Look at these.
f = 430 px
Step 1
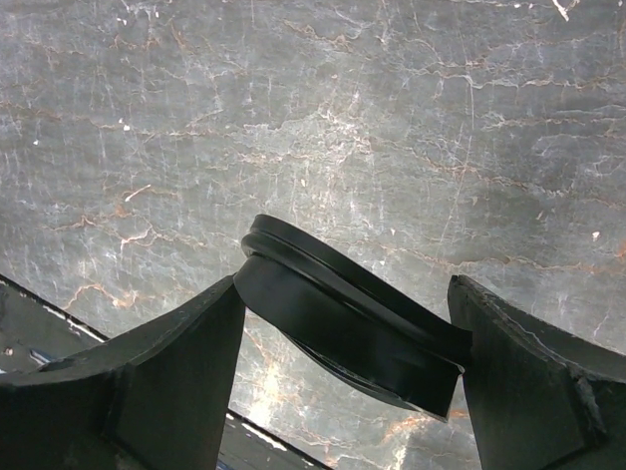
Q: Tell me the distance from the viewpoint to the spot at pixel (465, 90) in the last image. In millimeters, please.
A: 250
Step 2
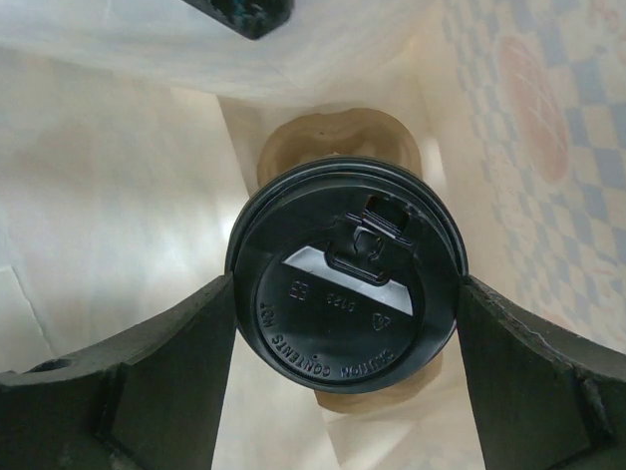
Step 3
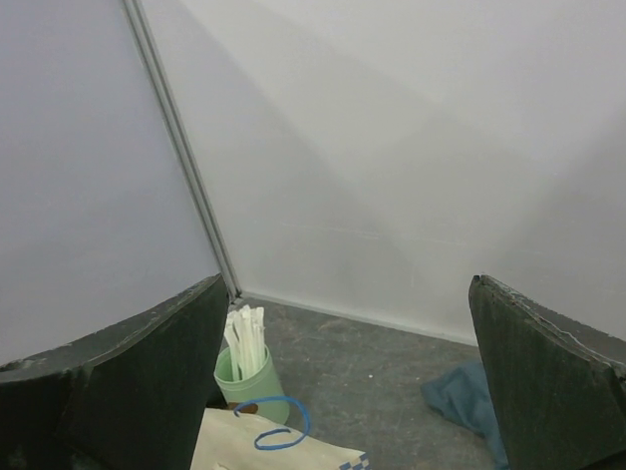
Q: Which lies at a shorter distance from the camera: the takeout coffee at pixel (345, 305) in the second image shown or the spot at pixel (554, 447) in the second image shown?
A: spot at pixel (554, 447) in the second image shown
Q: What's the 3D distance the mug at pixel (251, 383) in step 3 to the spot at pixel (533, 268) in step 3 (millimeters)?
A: 557
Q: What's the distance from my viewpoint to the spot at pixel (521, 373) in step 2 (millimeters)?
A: 87
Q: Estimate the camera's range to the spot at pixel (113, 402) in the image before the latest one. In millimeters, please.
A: 71
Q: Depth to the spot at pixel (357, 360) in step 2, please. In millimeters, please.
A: 151
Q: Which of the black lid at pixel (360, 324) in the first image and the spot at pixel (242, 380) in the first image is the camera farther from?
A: spot at pixel (242, 380) in the first image
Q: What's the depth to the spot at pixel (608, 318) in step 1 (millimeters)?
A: 247
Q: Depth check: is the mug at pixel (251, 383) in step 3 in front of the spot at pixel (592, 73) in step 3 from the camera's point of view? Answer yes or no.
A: no
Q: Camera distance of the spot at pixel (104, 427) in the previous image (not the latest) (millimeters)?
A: 68
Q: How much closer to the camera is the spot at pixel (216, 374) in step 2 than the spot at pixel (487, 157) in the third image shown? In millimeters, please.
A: 600
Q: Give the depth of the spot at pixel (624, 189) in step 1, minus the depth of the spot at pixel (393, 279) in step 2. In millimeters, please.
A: 83
